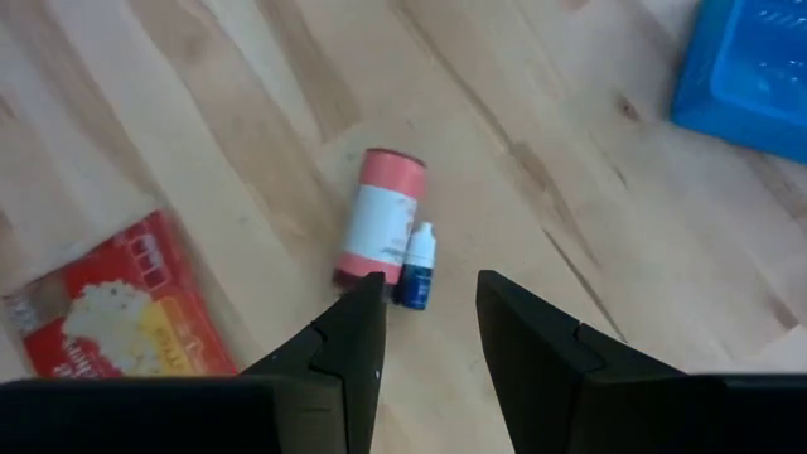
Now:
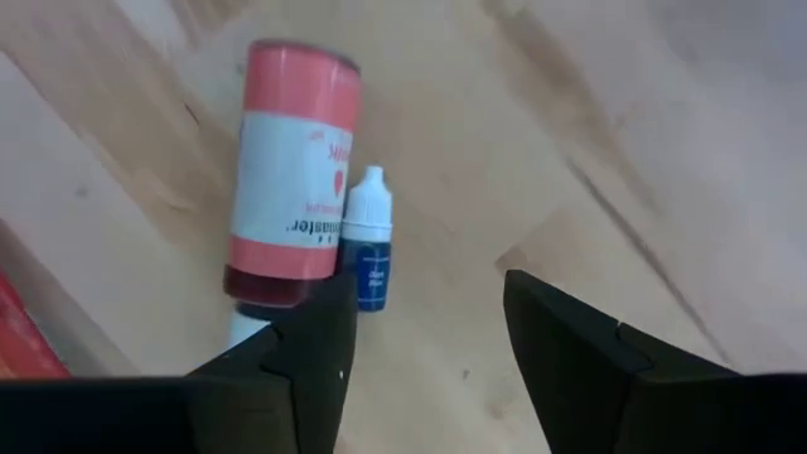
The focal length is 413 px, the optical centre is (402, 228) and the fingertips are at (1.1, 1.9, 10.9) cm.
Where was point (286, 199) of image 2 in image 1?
[380, 234]
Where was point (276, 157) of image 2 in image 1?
[377, 210]
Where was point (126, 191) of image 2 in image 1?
[268, 222]
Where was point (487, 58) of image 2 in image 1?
[500, 167]
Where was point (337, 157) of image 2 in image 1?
[409, 214]
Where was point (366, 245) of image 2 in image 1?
[418, 268]
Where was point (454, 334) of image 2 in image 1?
[467, 335]
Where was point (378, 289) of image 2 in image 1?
[423, 297]
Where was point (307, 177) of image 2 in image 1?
[392, 223]
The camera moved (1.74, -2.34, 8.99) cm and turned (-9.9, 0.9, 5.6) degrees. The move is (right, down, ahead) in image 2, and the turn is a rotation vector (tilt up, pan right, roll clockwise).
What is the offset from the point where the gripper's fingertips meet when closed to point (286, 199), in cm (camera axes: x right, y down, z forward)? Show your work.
In image 1: (380, 234)
Lens distortion: small
Corrected for the turn = (380, 234) rotated by (9.9, -0.9, -5.6) degrees = (370, 165)
Shift in x = 370 - 286 = 84 px
Pixels from centre = 370 - 402 = -32 px
Depth = (focal length × move right - pixels from centre × move ahead) / shift = (413 × 1.74 - (-32) × 8.99) / 84 = (718.62 - (-287.68)) / 84 = 1006.3 / 84 = 12.0 cm
Right of the camera = (x - centre x) × depth / focal length = (286 - 402) × 12.0 / 413 = -3.4 cm
Down from the camera = (y - centre y) × depth / focal length = (199 - 228) × 12.0 / 413 = -0.8 cm
From the fingertips = (right, down, depth) - fingertips = (-3.4, -0.8, 12.0) - (1.1, 1.9, 10.9) = (-4.5, -2.7, 1.1) cm
If I closed now, would that point be between the fingertips? no
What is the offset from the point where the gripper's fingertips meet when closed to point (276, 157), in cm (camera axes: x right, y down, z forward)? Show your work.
In image 1: (377, 210)
Lens distortion: small
Corrected for the turn = (377, 210) rotated by (9.9, -0.9, -5.6) degrees = (365, 140)
Shift in x = 365 - 276 = 89 px
Pixels from centre = 365 - 402 = -37 px
Depth = (focal length × move right - pixels from centre × move ahead) / shift = (413 × 1.74 - (-37) × 8.99) / 89 = (718.62 - (-332.63)) / 89 = 1051.25 / 89 = 11.8 cm
Right of the camera = (x - centre x) × depth / focal length = (276 - 402) × 11.8 / 413 = -3.6 cm
Down from the camera = (y - centre y) × depth / focal length = (157 - 228) × 11.8 / 413 = -2.0 cm
From the fingertips = (right, down, depth) - fingertips = (-3.6, -2.0, 11.8) - (1.1, 1.9, 10.9) = (-4.7, -3.9, 0.9) cm
If I closed now, would that point be between the fingertips? no
